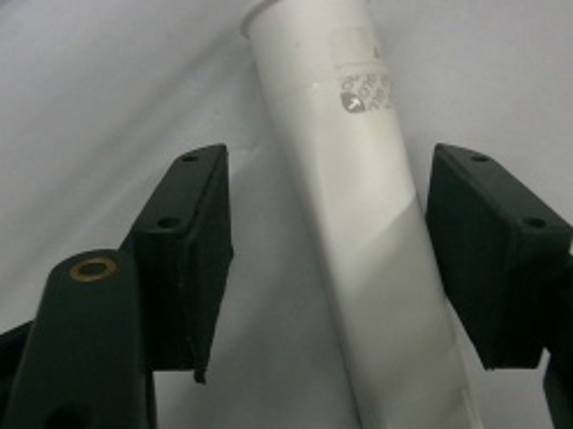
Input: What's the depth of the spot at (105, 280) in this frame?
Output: 6.7 centimeters.
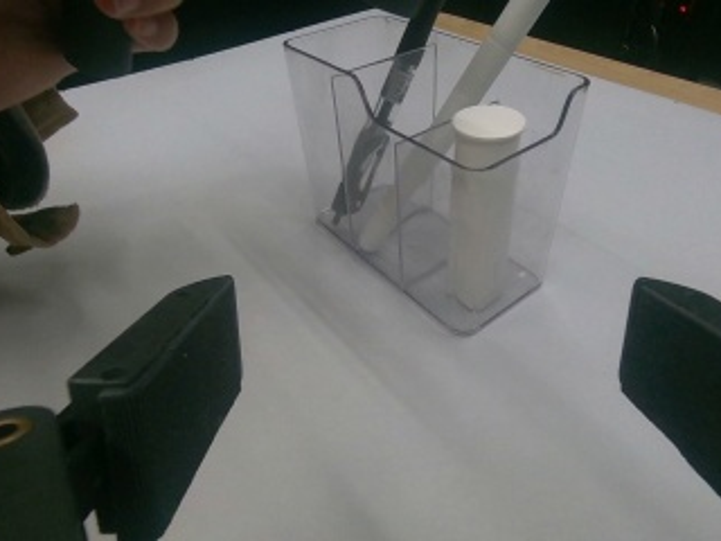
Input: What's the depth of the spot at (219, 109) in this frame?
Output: 42.8 centimeters.
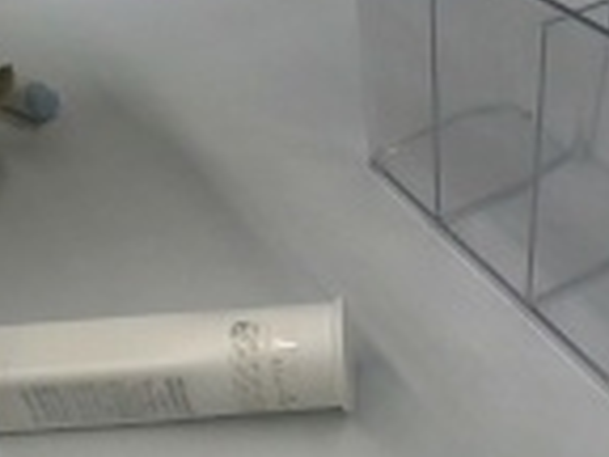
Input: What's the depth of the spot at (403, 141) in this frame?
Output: 26.2 centimeters.
